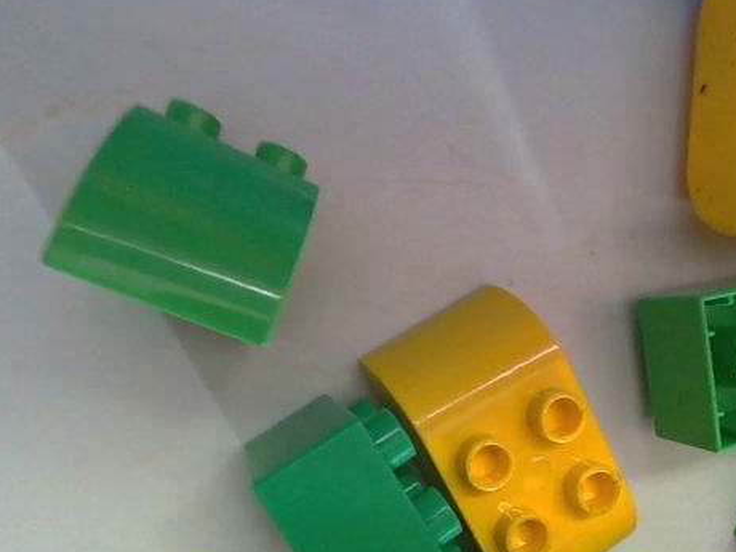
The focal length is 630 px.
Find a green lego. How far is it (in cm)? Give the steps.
Pixel: (180, 221)
Edges: (86, 171), (299, 255)
Size in the image = √((299 - 86)² + (255 - 171)²) = 229 px
Physical size ≈ 3.1 cm
Depth = focal length × physical size / size in the image = 630 × 3.1 / 229 = 8.5 cm
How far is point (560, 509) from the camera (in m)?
0.12
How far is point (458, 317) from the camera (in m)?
0.12
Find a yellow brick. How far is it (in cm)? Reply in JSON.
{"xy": [485, 389], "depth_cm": 11.3}
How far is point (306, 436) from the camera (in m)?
0.10
